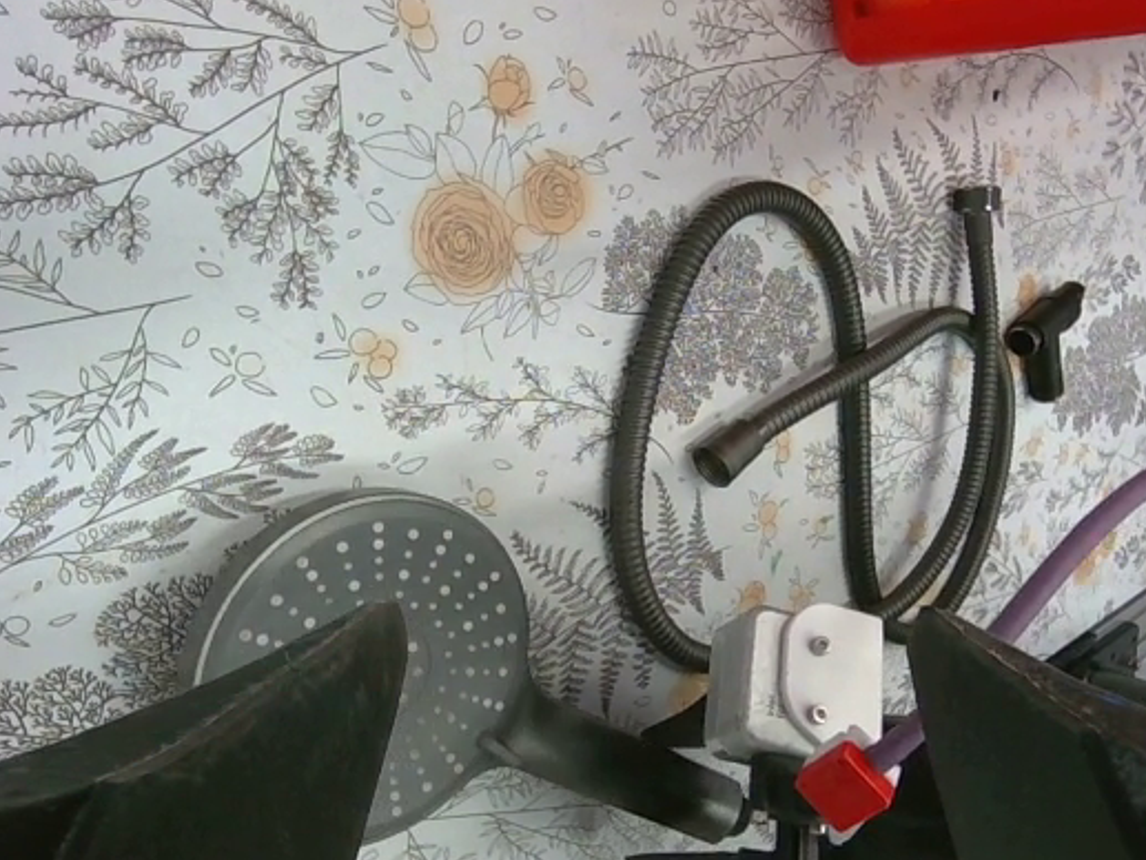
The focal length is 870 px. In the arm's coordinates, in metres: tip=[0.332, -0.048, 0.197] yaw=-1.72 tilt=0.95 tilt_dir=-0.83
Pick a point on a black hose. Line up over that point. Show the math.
Black hose: pixel (650, 353)
Spot straight below the gripper: (321, 503)
Gap right in the image: about 0.137 m
Gap up in the image: about 0.046 m
Image right, in the arm's axes = (cos(yaw), sin(yaw)) = (cos(-1.72), sin(-1.72)) = (-0.149, -0.989)
Image up, in the arm's axes = (-sin(yaw), cos(yaw)) = (0.989, -0.149)
Move = gap right * image right + gap up * image up = 0.137 * (-0.149, -0.989) + 0.046 * (0.989, -0.149) = (0.025, -0.142) m
New position = tip + move = (0.332, -0.048) + (0.025, -0.142) = (0.357, -0.190) m
Distance to move = sqrt(0.025^2 + (-0.142)^2) = 0.144 m
Already lined up (within 0.02 m)? 0.144 >= 0.02, so no
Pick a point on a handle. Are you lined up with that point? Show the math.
Handle: pixel (553, 741)
Spot straight below the gripper: (321, 503)
Gap right in the image: about 0.079 m
Gap up in the image: about -0.100 m
Image right, in the arm's axes = (cos(yaw), sin(yaw)) = (cos(-1.72), sin(-1.72)) = (-0.149, -0.989)
Image up, in the arm's axes = (-sin(yaw), cos(yaw)) = (0.989, -0.149)
Move = gap right * image right + gap up * image up = 0.079 * (-0.149, -0.989) + (-0.100) * (0.989, -0.149) = (-0.111, -0.063) m
New position = tip + move = (0.332, -0.048) + (-0.111, -0.063) = (0.221, -0.111) m
Distance to move = sqrt((-0.111)^2 + (-0.063)^2) = 0.128 m
Lined up (within 0.02 m)? 0.128 >= 0.02, so no
